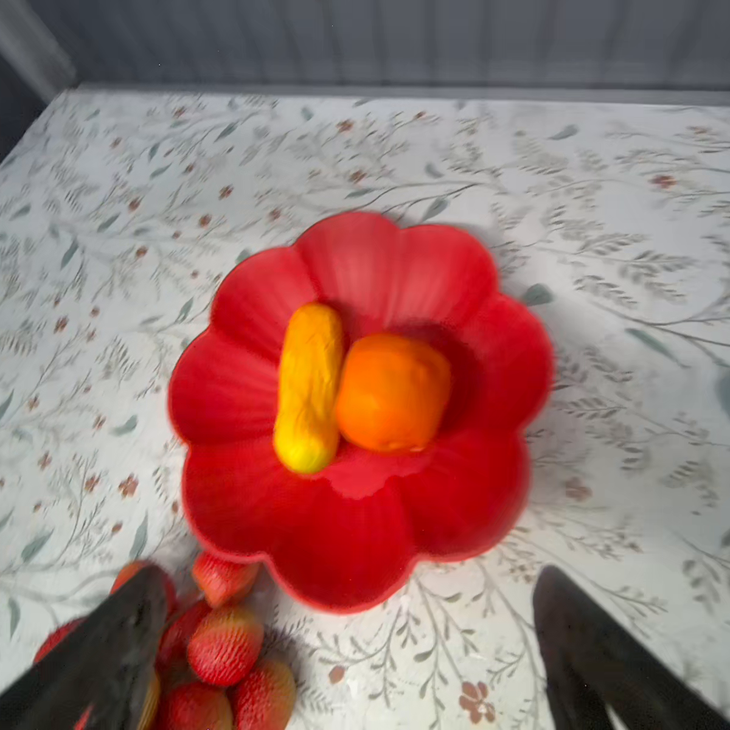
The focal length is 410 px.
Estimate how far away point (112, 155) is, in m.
0.522
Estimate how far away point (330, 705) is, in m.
0.239
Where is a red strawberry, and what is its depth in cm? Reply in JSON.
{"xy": [227, 640], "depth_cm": 22.0}
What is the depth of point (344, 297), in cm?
33.9
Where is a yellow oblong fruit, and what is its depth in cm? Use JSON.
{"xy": [312, 345], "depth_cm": 29.0}
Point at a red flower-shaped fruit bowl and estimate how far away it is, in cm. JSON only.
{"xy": [340, 528], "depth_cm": 26.0}
